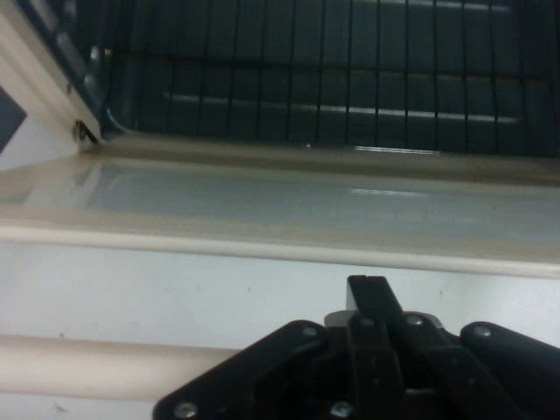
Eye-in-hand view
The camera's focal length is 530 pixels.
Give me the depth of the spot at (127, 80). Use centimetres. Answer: 44.1 cm
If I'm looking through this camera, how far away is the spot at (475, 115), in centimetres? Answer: 44.6 cm
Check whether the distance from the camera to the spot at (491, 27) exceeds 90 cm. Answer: no
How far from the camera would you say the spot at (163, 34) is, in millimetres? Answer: 458 mm
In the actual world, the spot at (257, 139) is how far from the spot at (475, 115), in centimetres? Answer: 18.4 cm
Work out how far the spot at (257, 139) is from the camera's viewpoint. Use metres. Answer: 0.435 m
